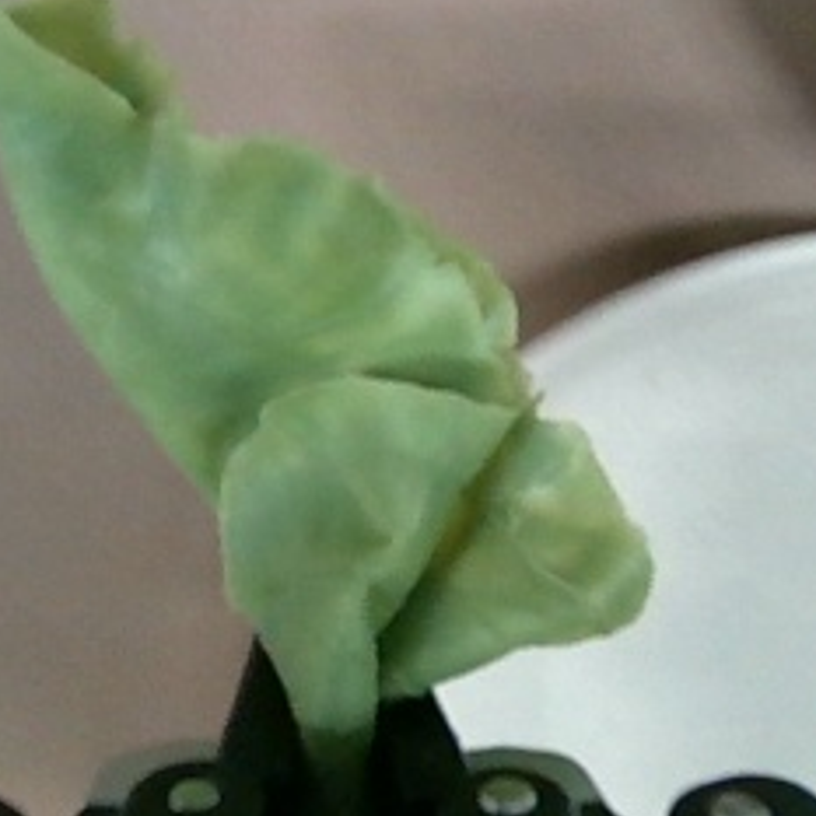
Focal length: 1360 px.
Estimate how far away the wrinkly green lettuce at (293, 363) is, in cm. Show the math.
Actual size: about 3.7 cm
Opposite edges: (152, 430), (491, 271)
Size in the image = sqrt((491 - 152)^2 + (430 - 271)^2) = 374 px
Depth = focal length * actual size / size in the image = 1360 * 3.7 / 374 = 13.5 cm
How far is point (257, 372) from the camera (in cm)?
12.9
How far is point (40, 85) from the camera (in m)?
0.131
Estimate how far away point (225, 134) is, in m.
0.226
